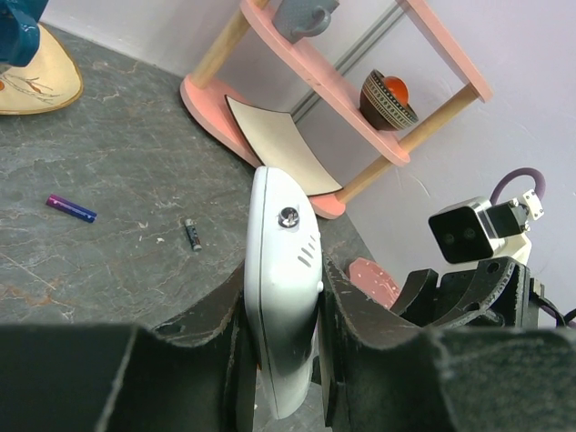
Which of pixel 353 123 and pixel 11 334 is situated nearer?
pixel 11 334

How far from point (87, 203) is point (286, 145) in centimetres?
40.3

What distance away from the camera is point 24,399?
0.030 metres

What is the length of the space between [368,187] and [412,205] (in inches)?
4.39

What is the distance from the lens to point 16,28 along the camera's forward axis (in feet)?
0.980

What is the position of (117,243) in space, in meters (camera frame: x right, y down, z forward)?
(-0.172, 0.028, 0.362)

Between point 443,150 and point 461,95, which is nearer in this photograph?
point 461,95

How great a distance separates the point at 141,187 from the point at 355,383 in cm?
41.4

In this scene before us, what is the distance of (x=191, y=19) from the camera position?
608 mm

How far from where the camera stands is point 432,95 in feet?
2.458

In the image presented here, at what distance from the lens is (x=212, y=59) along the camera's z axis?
1.940 ft

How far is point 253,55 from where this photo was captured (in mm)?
740

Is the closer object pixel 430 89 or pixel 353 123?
pixel 353 123

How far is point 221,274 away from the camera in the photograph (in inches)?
17.16

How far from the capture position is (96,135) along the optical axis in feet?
1.412

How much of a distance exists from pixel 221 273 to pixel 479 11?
2.311 ft

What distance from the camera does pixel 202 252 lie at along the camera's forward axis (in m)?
0.436

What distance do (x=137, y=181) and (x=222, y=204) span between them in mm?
126

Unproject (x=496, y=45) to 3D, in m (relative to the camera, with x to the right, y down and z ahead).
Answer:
(0.400, -0.329, 0.672)

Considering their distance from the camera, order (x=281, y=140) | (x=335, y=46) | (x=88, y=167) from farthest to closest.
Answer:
1. (x=335, y=46)
2. (x=281, y=140)
3. (x=88, y=167)

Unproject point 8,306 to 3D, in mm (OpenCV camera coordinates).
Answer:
(-208, 67, 267)

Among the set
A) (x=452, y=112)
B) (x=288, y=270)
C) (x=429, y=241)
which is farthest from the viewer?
(x=429, y=241)
